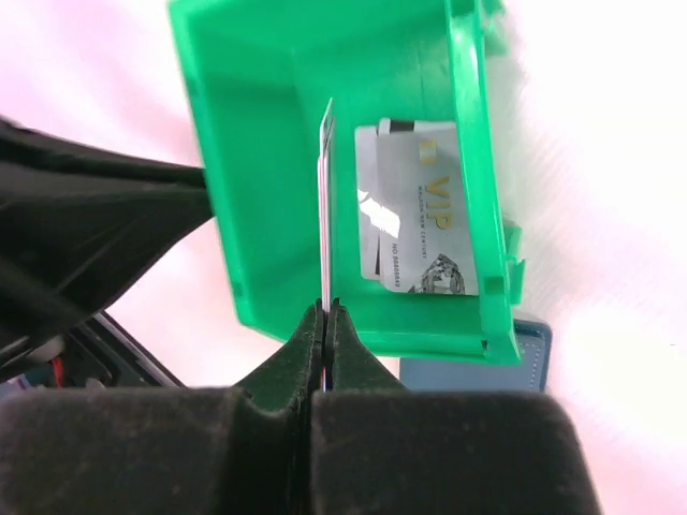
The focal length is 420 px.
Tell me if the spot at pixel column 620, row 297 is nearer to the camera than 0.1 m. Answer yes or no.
no

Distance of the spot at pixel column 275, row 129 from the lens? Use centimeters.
21.0 cm

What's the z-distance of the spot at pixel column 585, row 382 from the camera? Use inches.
8.5 in

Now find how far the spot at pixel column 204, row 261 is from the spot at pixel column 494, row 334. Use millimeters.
220 mm

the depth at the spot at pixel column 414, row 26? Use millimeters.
200 mm

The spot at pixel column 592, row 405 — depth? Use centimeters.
21.7 cm

